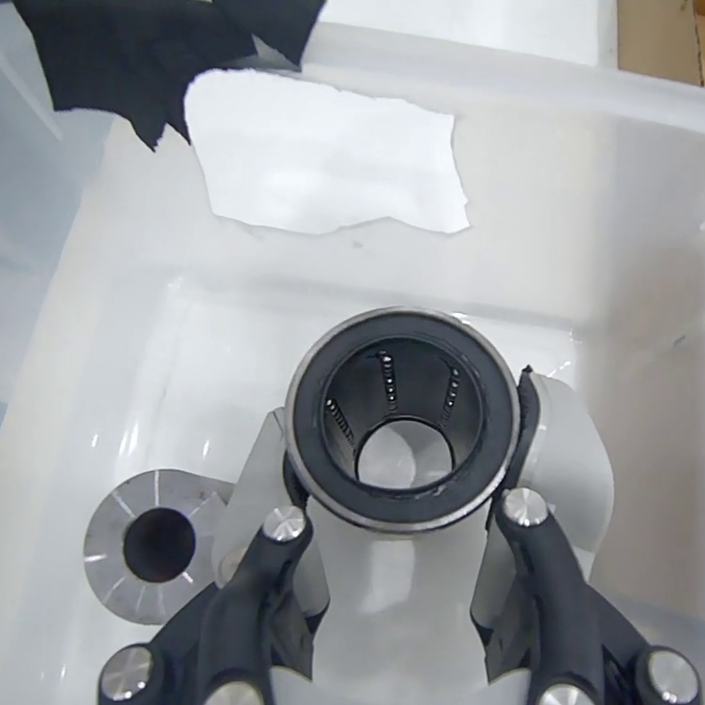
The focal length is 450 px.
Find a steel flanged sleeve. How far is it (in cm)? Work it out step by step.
Pixel: (150, 548)
Endpoints: (136, 622), (166, 468)
Size in pixels = √((166 - 136)² + (622 - 468)²) = 157 px
Actual size ≈ 3.8 cm
Depth = focal length × actual size / size in pixels = 450 × 3.8 / 157 = 10.9 cm
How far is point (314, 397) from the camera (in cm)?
10.5
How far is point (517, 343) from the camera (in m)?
0.183
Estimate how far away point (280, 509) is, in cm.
9.0
